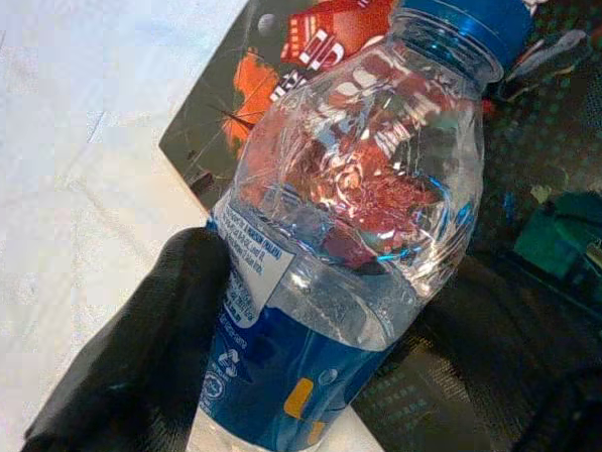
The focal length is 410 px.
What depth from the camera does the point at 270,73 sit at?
14.7 cm

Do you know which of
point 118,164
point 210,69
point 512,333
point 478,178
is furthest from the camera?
point 118,164

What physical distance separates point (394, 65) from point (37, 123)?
0.248 meters

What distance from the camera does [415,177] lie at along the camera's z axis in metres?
0.084

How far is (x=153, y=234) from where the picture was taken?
0.618ft

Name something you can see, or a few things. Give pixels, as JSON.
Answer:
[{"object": "clear plastic water bottle", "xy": [348, 213]}]

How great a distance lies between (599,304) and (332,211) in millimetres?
64

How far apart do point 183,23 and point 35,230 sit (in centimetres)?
15.1

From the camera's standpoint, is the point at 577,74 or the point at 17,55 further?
the point at 17,55

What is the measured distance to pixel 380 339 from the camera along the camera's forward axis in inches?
3.62

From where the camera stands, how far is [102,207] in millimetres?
212

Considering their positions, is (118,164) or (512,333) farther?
(118,164)

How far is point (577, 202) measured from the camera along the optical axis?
0.095 meters

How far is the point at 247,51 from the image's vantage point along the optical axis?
0.506ft

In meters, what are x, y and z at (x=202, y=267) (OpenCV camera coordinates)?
(-0.020, 0.009, 0.084)

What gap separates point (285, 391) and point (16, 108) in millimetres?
275

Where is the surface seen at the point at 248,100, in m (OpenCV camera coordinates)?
(-0.019, -0.046, 0.152)

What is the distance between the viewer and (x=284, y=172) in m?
0.091
